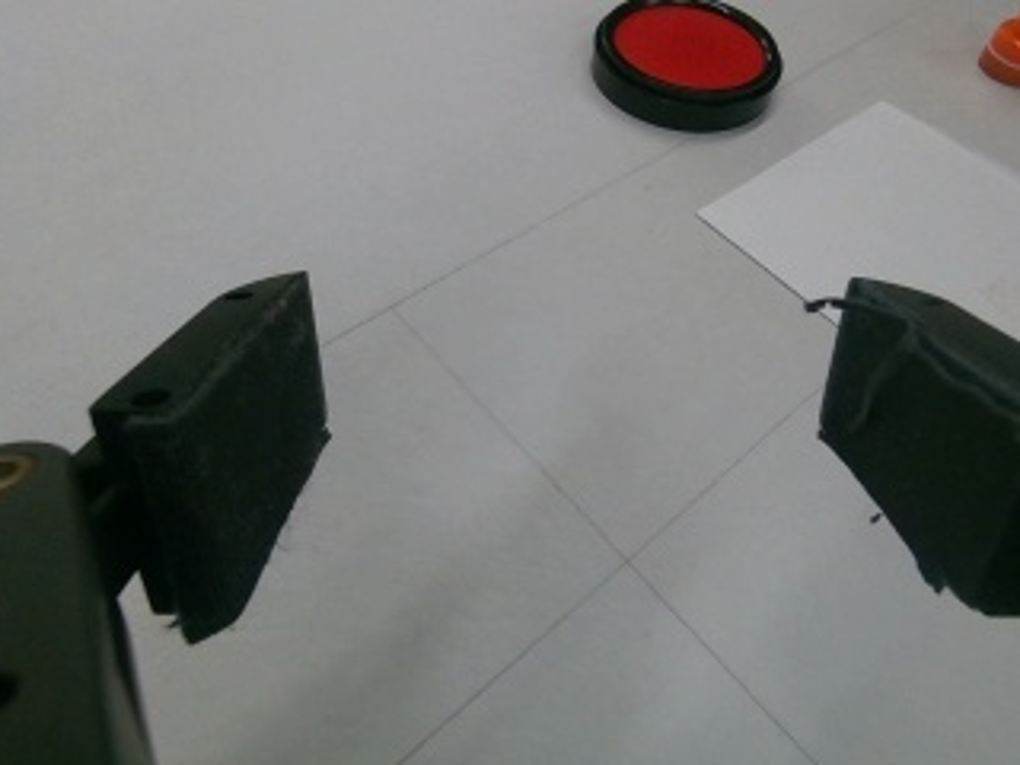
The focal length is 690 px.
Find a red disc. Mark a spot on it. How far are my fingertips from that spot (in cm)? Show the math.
Where the fingertips would meet: pixel (559, 353), depth ≈ 10.8 cm
Red disc: pixel (686, 46), depth ≈ 25.2 cm
Forward = object depth - fingertip depth = 25.2 - 10.8 = 14.4 cm
Right of the fingertips ≈ 5.3 cm
Down from the fingertips ≈ -11.9 cm
Distance = sqrt(forward^2 + right^2 + down^2) = sqrt(14.4^2 + 5.3^2 + (-11.9)^2) = 19.4 cm
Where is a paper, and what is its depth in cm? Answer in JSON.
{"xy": [884, 205], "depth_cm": 23.0}
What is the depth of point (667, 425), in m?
0.176
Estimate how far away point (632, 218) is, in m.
0.218
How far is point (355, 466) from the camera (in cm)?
16.3
